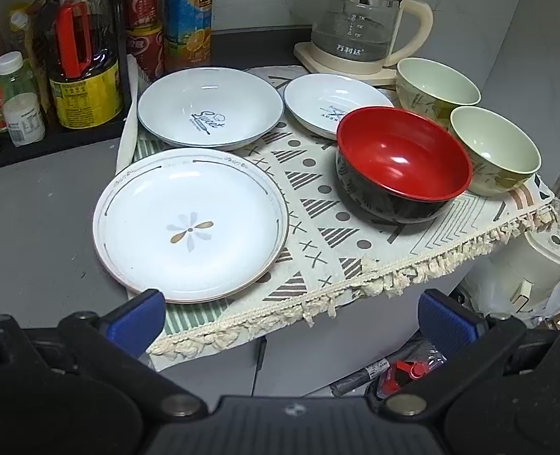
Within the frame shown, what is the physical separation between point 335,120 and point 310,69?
150mm

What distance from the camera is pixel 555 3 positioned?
0.777 meters

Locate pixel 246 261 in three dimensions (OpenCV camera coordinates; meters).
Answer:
(-0.032, 0.034, 0.376)

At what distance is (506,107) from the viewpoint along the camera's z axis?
3.586ft

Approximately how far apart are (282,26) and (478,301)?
0.816 metres

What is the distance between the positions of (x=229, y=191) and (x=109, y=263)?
0.160 meters

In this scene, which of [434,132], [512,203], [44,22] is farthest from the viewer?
[512,203]

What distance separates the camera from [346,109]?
0.584 m

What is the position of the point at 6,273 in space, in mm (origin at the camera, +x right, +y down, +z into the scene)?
(-298, 55, 342)

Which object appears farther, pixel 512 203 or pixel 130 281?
pixel 512 203

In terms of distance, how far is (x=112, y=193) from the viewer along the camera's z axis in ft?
1.274

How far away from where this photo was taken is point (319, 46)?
621mm

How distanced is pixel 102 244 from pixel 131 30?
0.374 meters

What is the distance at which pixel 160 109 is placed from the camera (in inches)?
20.01

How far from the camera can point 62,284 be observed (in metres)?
0.347

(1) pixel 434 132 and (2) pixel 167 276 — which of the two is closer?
(2) pixel 167 276

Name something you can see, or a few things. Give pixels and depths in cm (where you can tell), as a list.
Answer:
- glass kettle (362, 21)
- red-and-black bowl (404, 163): 47.9 cm
- patterned cloth (349, 238): 42.2 cm
- flower plate (190, 224): 40.3 cm
- smaller white dish (336, 106)

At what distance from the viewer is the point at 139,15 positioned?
505mm
